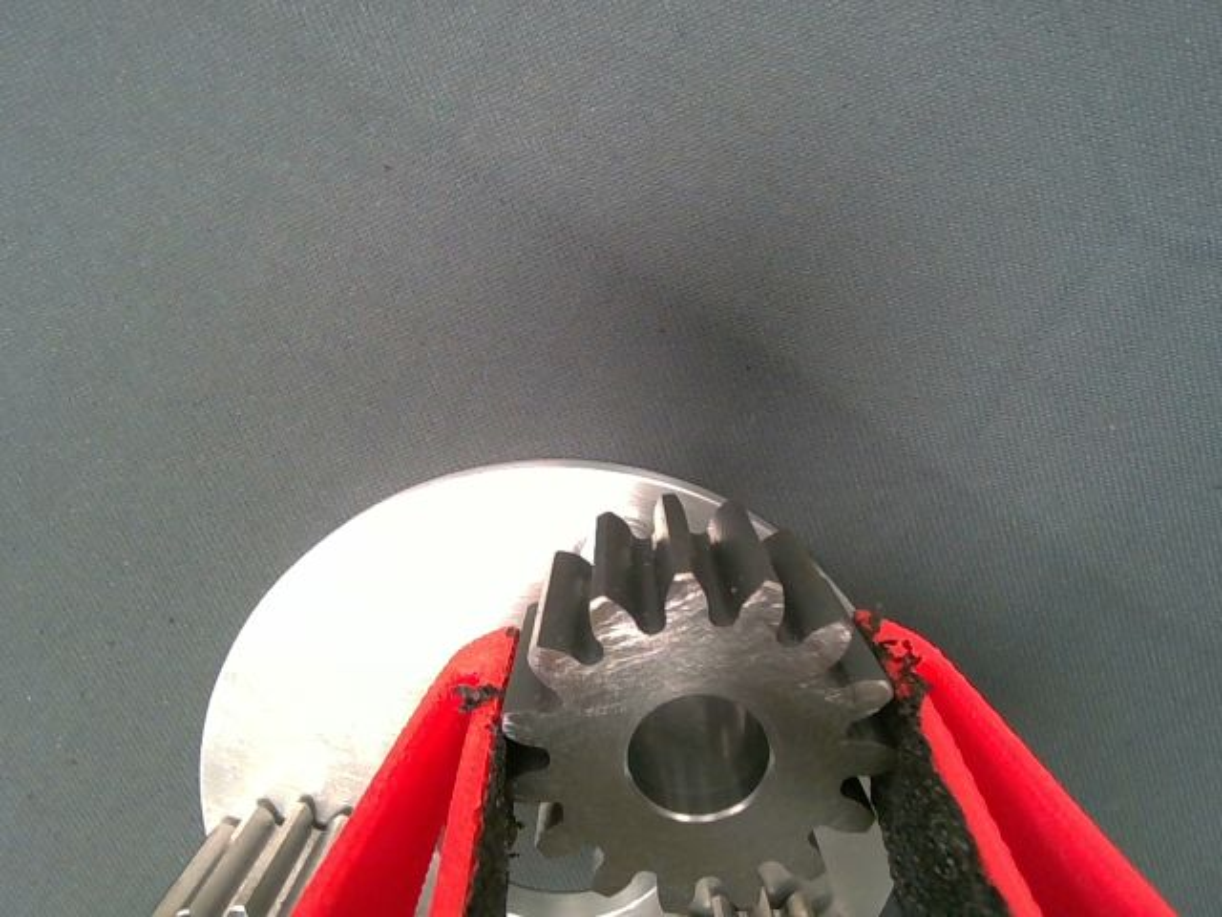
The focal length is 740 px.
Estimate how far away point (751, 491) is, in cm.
13.7
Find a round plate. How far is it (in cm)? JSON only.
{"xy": [333, 660], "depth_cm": 13.3}
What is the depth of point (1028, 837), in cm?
6.5
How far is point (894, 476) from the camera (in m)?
0.14
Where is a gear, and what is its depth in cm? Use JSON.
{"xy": [697, 692], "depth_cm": 7.4}
